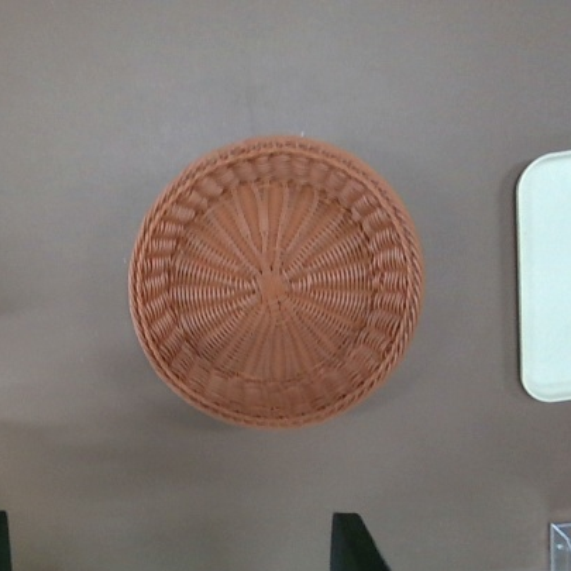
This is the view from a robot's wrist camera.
Operator: the basket near 275,267, width
Robot: 289 mm
Operator: What's the distance from my viewpoint to the basket near 275,267?
Robot: 581 mm
